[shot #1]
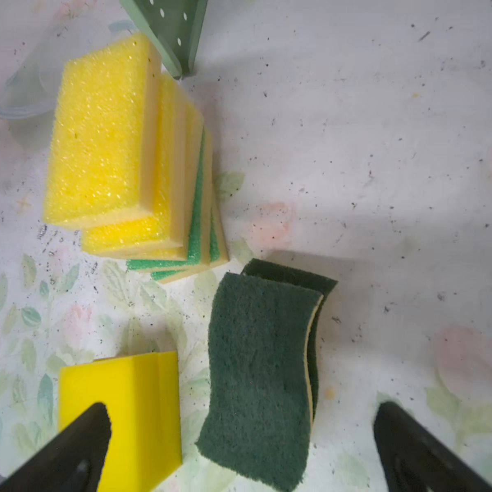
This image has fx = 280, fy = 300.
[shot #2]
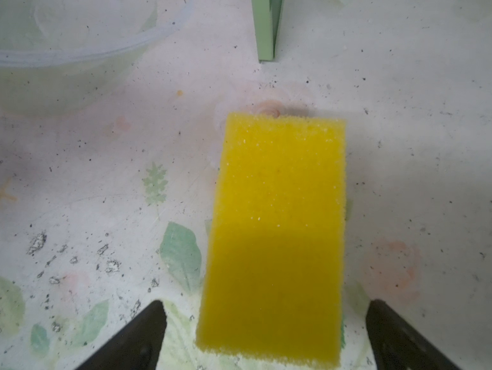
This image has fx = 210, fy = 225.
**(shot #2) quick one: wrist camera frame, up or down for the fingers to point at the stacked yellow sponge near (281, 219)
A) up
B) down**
A)

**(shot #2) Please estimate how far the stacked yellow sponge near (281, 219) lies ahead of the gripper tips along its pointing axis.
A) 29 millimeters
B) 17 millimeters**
A)

